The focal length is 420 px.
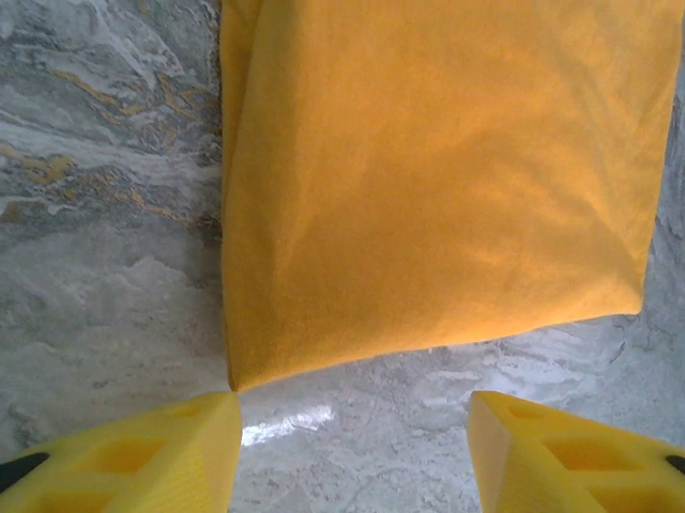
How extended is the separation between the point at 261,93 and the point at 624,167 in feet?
0.648

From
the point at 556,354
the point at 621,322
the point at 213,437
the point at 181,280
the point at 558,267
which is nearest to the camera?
the point at 213,437

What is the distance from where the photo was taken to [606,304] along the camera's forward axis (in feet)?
0.658

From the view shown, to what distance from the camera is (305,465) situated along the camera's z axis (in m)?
0.123

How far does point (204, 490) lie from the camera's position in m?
0.074

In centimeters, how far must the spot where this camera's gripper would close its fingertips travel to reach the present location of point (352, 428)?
4.4

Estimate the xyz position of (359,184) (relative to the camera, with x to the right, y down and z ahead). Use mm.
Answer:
(3, -19, 110)

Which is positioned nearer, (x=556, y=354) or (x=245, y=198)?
(x=245, y=198)

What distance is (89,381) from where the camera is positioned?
8.8 centimetres

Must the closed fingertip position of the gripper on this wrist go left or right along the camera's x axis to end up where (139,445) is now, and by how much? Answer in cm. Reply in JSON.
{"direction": "left", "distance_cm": 3.7}

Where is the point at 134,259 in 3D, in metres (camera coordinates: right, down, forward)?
(-0.047, 0.000, 0.091)

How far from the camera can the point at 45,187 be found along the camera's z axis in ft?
0.265

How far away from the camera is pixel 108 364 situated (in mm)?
90

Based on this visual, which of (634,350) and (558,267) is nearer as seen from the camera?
(558,267)

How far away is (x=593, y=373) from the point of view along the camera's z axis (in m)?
0.239

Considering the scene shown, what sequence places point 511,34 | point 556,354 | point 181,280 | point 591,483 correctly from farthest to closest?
point 556,354 → point 511,34 → point 181,280 → point 591,483

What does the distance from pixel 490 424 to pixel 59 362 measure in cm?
8.6

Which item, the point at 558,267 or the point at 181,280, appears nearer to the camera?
the point at 181,280

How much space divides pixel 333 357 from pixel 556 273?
0.104 metres

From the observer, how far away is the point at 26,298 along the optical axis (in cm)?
8.0

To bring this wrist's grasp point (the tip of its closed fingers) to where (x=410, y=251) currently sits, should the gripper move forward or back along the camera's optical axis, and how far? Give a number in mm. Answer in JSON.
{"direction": "forward", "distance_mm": 26}

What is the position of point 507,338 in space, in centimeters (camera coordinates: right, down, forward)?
(7.0, 3.5, 18.3)

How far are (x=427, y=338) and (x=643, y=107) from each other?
19.1cm

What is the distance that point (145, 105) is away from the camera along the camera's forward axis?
0.091 meters

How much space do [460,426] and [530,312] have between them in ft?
0.176

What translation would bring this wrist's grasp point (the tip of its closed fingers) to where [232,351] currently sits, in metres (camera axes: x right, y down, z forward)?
(-0.028, -0.014, 0.003)

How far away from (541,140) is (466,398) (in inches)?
4.06
